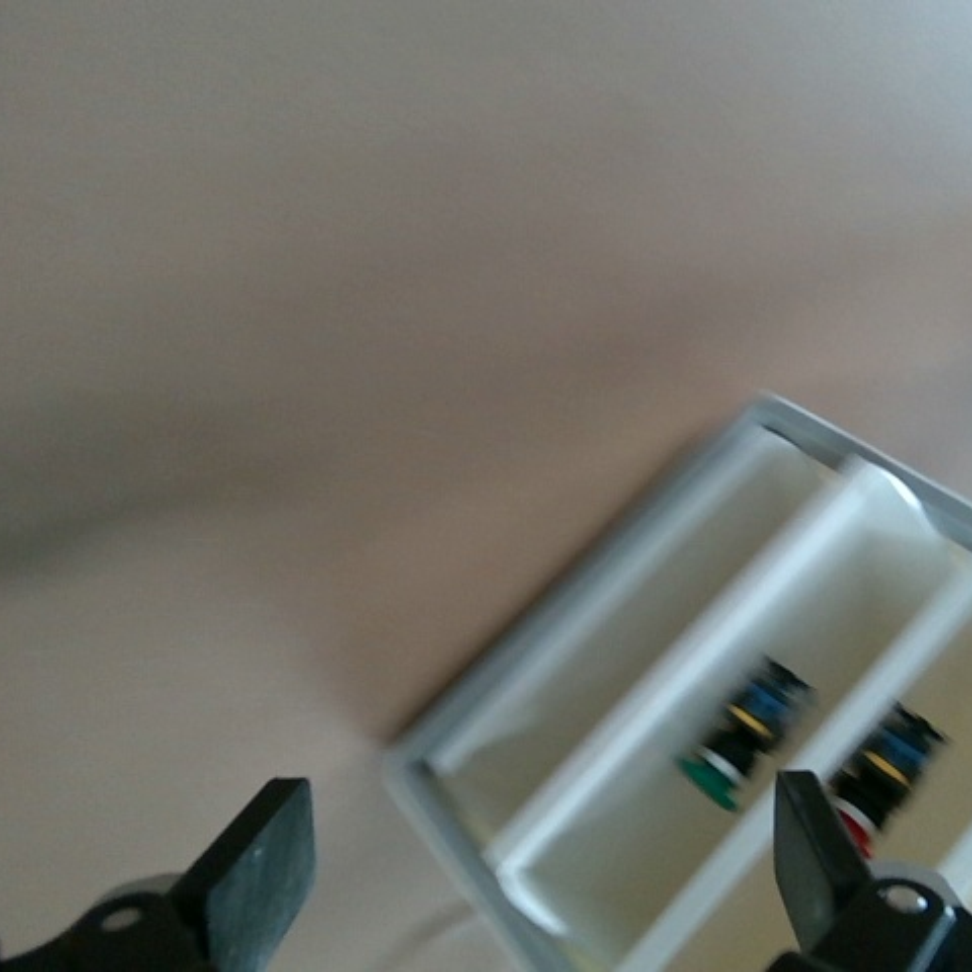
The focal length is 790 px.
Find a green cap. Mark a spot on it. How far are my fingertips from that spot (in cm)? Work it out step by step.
Where the fingertips would meet: at (548, 791), depth ~ 16.4 cm
Green cap: at (734, 754), depth ~ 39.6 cm
Ahead = object depth - fingertip depth = 39.6 - 16.4 = 23.2 cm
Right of the fingertips ~ 7.9 cm
Down from the fingertips ~ 6.9 cm
Straight-line distance = sqrt(ahead**2 + right**2 + down**2) = sqrt(23.2**2 + 7.9**2 + 6.9**2) = 25.5 cm
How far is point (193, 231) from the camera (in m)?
0.21
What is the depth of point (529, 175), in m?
0.27
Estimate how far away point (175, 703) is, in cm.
29.1
